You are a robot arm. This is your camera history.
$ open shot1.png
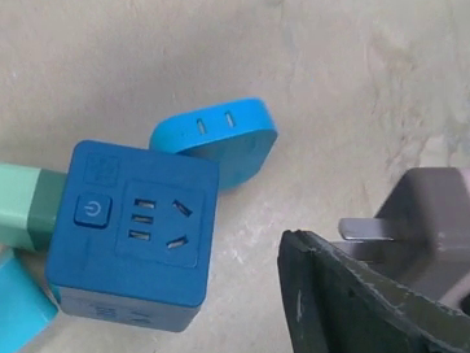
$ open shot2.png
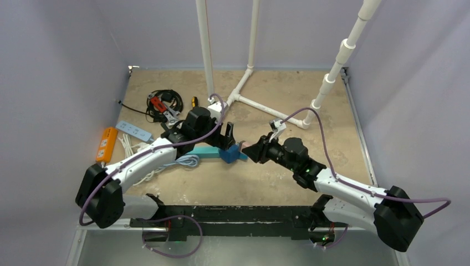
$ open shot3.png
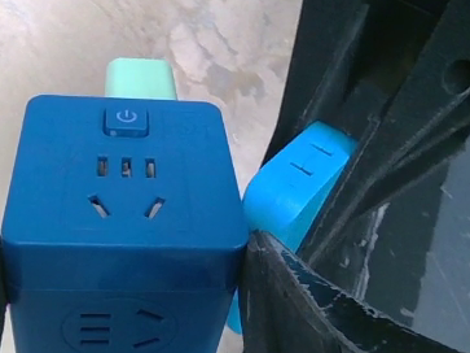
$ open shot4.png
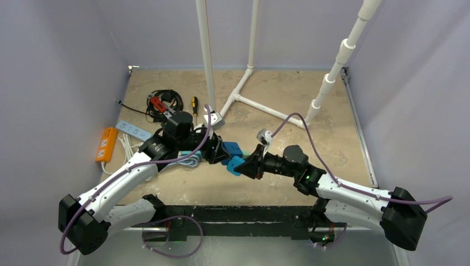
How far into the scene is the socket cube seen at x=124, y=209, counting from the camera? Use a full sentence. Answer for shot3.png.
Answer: The socket cube seen at x=124, y=209 has a depth from the camera of 13.3 cm.
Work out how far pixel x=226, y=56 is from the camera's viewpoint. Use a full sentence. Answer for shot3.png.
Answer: From the look of it, pixel x=226, y=56 is 40.8 cm from the camera.
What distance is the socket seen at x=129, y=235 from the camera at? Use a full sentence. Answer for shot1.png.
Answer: The camera is separated from the socket seen at x=129, y=235 by 20.4 cm.
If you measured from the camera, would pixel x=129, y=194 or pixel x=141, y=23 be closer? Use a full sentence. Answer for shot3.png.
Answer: Of pixel x=129, y=194 and pixel x=141, y=23, the lower depth value goes to pixel x=129, y=194.
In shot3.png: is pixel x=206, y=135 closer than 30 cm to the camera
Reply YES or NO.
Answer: YES
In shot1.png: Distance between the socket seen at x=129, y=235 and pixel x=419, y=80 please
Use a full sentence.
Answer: The Euclidean distance from the socket seen at x=129, y=235 to pixel x=419, y=80 measures 22.7 cm.
